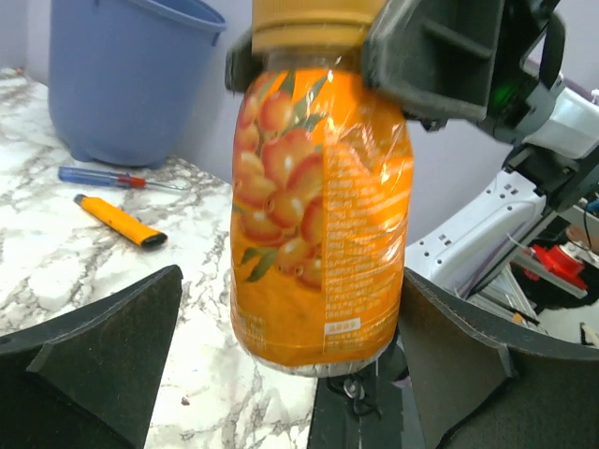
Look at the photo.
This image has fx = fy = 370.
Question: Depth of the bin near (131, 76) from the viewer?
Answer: 50.9 cm

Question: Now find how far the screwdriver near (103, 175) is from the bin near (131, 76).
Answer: 15.9 cm

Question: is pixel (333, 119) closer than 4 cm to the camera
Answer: no

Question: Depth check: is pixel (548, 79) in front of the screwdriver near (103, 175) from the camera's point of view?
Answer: yes

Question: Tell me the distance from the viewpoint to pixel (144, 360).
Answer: 11.3 cm

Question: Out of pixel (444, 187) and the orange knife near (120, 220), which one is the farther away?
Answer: pixel (444, 187)

